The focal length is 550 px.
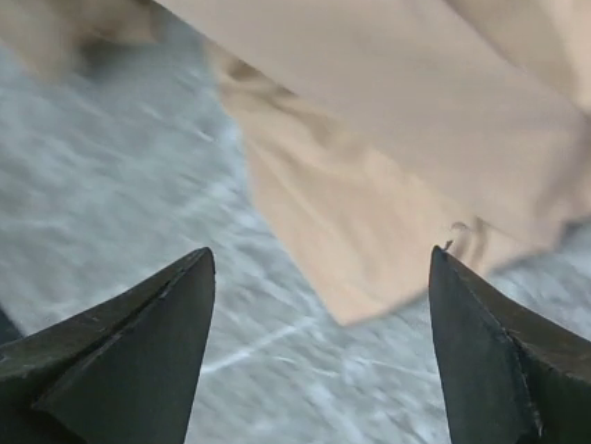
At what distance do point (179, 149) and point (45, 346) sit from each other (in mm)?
303

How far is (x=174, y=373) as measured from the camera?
0.118 meters

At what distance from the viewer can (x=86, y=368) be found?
0.080 meters

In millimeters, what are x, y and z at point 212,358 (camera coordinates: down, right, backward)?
(96, -58, -397)

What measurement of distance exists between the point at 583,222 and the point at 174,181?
0.262m

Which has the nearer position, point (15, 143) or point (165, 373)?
point (165, 373)

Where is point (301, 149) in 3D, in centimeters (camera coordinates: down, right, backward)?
(-4.5, 0.4, -33.7)

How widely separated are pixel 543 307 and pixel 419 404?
0.097 m

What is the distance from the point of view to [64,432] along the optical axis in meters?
0.074

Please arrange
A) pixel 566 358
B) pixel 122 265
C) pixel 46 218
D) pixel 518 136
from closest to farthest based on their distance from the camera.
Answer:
1. pixel 566 358
2. pixel 518 136
3. pixel 122 265
4. pixel 46 218

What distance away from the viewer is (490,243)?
29.3 centimetres

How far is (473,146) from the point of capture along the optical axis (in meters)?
0.244

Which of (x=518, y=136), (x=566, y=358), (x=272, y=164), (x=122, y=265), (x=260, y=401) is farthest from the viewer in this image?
(x=122, y=265)

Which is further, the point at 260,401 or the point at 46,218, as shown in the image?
the point at 46,218

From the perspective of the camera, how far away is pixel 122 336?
93 millimetres

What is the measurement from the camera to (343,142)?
323mm

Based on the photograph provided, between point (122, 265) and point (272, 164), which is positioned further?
point (122, 265)

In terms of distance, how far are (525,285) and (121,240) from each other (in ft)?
0.939

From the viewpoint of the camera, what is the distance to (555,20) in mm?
259

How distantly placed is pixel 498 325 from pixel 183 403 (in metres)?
0.073

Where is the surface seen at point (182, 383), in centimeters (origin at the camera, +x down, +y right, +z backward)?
(3.6, -2.5, -12.4)

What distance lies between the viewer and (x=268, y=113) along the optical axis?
343mm

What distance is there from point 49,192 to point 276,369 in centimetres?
23.2
